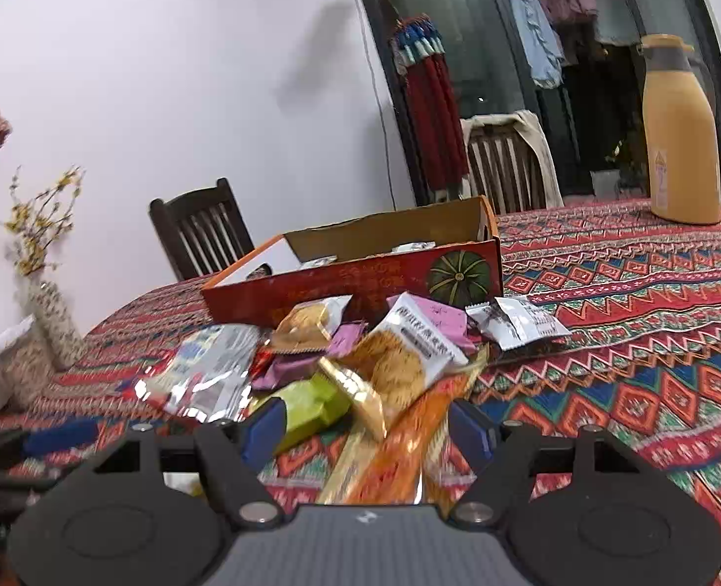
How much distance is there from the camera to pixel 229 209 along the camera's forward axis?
124.3 cm

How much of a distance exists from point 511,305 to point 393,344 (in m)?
0.110

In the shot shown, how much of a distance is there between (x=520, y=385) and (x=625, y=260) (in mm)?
253

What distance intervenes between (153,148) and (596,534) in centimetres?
121.5

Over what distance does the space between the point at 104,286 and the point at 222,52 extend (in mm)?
1200

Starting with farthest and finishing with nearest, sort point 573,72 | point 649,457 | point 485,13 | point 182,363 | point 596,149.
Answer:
point 596,149
point 573,72
point 485,13
point 182,363
point 649,457

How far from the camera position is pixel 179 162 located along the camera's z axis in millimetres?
1046

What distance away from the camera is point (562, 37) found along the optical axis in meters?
2.080

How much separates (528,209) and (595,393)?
1506 mm

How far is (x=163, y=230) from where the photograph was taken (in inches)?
36.44

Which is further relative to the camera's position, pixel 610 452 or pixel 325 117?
pixel 325 117

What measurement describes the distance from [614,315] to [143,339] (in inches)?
24.51

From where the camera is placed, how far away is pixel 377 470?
171mm

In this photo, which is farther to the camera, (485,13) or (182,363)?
(485,13)

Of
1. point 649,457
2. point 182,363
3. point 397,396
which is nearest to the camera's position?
point 649,457

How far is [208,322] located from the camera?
50.2 cm

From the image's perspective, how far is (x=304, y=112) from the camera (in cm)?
180.6

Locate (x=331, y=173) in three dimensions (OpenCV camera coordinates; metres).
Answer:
(-0.160, -0.655, 1.922)

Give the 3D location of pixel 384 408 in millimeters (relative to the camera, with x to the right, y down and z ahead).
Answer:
(14, 69, 211)

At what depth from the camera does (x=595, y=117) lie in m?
2.704

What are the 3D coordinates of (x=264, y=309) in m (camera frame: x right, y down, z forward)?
(-0.103, 0.017, 0.382)

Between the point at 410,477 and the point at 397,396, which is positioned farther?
the point at 397,396

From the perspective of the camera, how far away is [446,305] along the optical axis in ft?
1.066
